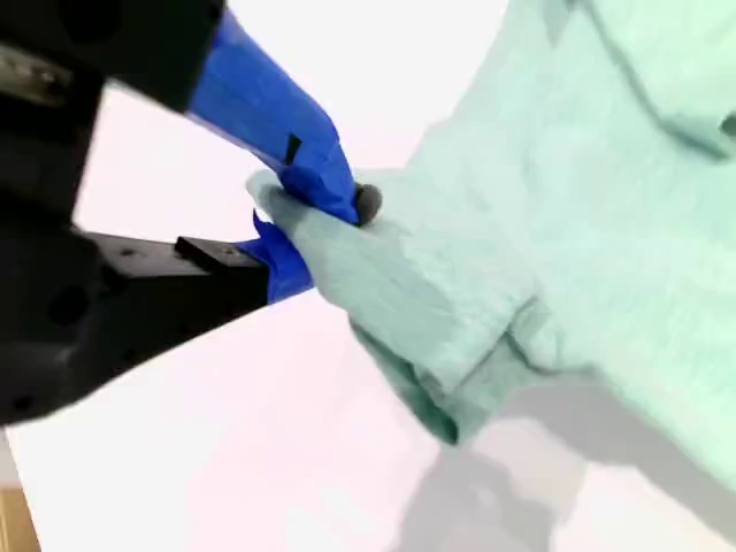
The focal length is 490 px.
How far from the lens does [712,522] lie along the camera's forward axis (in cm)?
11.1

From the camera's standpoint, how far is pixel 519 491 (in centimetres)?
13.9

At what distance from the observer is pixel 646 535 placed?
11.8cm

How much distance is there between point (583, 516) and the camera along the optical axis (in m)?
0.128

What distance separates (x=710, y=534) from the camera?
11.0 cm

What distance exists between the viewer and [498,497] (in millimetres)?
143

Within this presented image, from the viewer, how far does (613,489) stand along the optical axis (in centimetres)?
12.5

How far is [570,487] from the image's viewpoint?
0.131 metres
